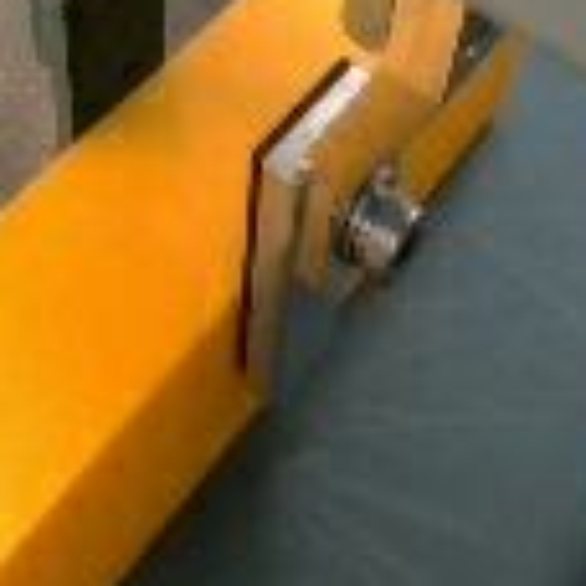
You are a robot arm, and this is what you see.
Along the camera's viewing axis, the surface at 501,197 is 20.4 centimeters out.
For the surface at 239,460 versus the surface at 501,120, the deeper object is the surface at 501,120.
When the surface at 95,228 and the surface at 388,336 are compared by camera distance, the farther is the surface at 388,336.
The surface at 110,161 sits 13.3 centimeters from the camera.
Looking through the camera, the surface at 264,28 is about 15.6 centimeters away.
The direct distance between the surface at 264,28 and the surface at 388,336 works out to 5.5 centimeters.
